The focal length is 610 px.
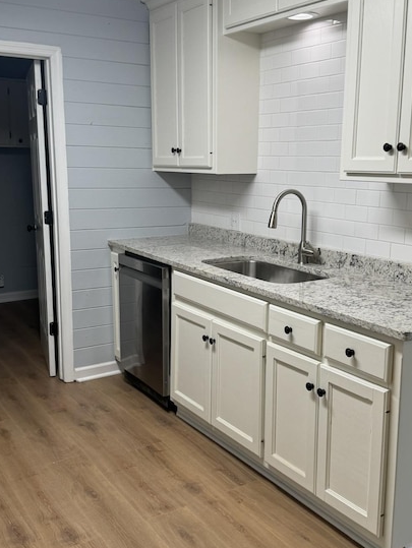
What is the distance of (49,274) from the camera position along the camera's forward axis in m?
3.99

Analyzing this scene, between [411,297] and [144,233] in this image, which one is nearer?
[411,297]

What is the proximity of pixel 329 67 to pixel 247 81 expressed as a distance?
1.96 feet

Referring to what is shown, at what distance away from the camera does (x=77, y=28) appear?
3736 mm

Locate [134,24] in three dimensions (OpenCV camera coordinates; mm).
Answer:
(-459, -1609, 3926)

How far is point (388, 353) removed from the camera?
2014 millimetres

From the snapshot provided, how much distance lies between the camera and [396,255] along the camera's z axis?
2.75 metres

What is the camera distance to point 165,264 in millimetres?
3401

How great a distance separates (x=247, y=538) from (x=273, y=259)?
4.92 ft

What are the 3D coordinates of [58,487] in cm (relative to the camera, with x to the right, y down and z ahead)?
(-67, 97, 277)

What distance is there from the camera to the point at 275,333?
8.41 ft

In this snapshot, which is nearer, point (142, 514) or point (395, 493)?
point (395, 493)

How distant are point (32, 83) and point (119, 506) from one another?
2.65 m

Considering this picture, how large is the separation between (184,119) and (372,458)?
2355 mm

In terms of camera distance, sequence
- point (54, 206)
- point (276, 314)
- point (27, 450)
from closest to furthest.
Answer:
point (276, 314) < point (27, 450) < point (54, 206)

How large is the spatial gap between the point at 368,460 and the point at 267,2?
2.20m

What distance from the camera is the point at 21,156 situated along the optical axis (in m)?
6.05

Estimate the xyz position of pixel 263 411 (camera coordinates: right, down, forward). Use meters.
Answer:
(0.26, 0.61, 2.70)

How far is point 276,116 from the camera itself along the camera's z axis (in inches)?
135

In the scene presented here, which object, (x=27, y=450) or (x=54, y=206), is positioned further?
(x=54, y=206)

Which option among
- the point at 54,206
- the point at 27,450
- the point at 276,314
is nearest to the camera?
the point at 276,314

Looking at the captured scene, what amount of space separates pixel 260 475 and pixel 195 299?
0.92 meters

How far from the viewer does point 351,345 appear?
216cm
